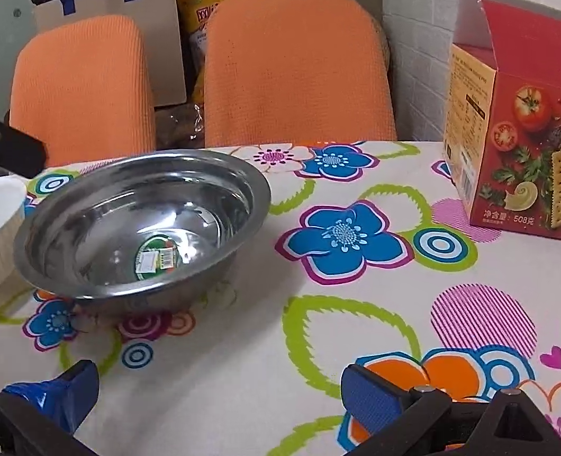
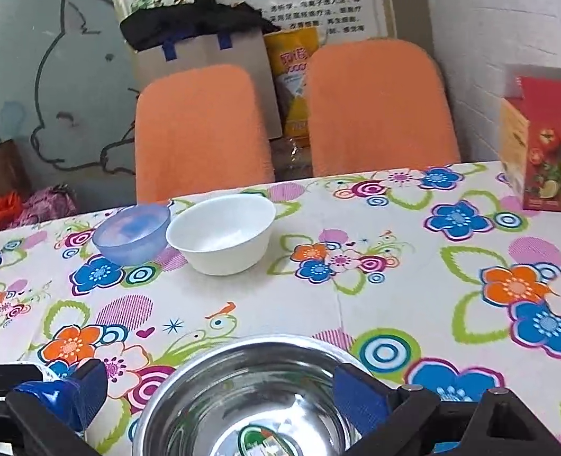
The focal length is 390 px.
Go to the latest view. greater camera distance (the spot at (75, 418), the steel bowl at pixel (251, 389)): steel bowl at pixel (251, 389)
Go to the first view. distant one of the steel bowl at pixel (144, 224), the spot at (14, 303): steel bowl at pixel (144, 224)
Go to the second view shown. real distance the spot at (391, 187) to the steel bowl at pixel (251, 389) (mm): 353
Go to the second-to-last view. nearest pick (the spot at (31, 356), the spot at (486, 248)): spot at (31, 356)
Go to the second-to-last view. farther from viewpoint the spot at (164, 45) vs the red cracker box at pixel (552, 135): spot at (164, 45)
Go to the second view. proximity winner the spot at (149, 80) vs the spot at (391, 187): spot at (391, 187)
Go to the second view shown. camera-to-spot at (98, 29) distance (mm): 1295
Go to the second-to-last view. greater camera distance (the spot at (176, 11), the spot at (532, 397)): spot at (176, 11)
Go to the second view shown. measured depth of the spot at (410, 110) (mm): 925
